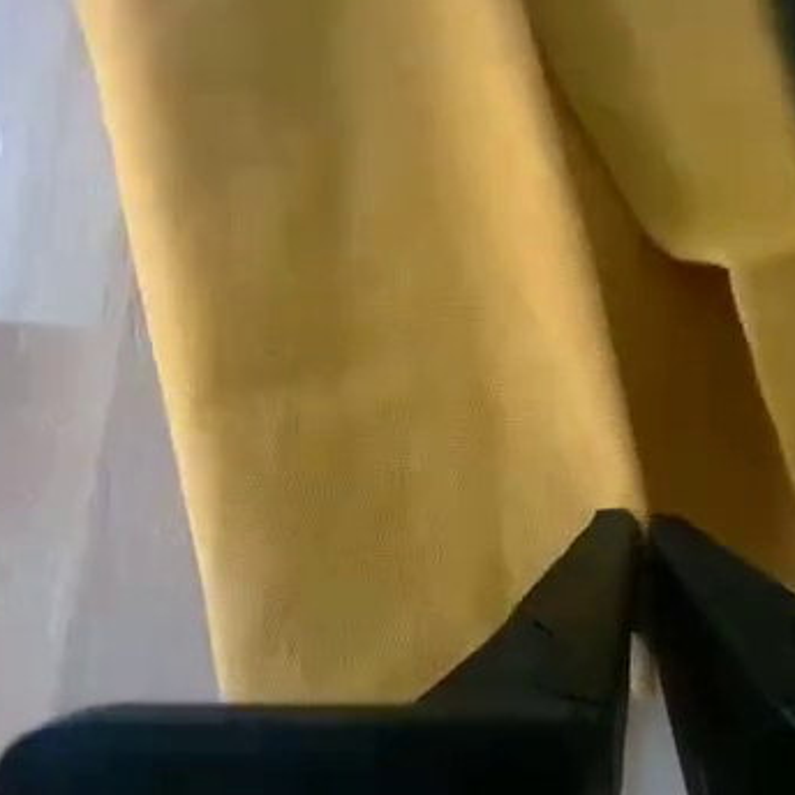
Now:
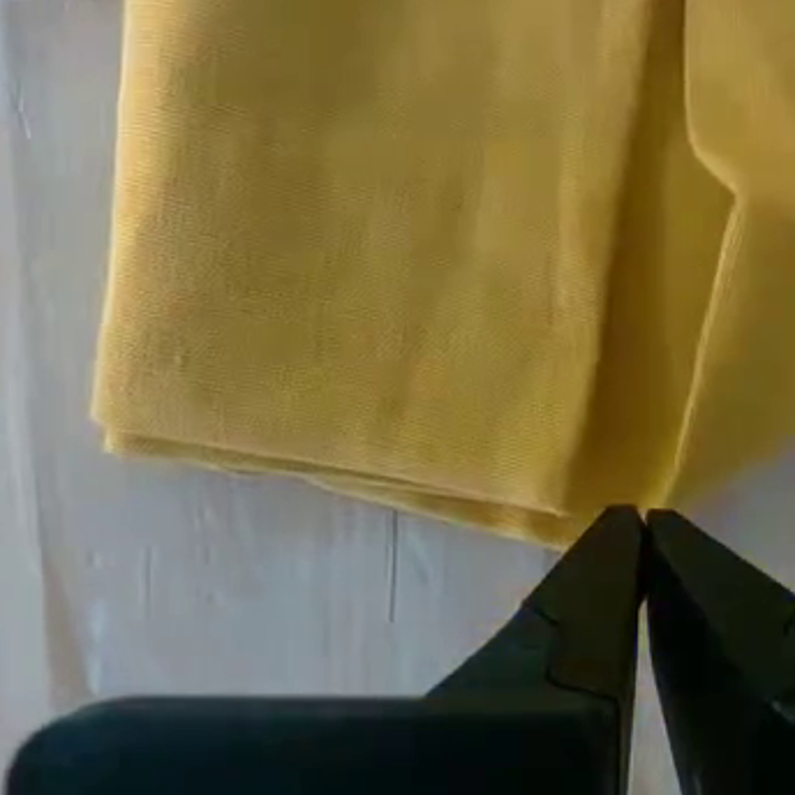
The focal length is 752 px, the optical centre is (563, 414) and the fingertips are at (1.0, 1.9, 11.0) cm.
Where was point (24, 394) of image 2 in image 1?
[77, 579]
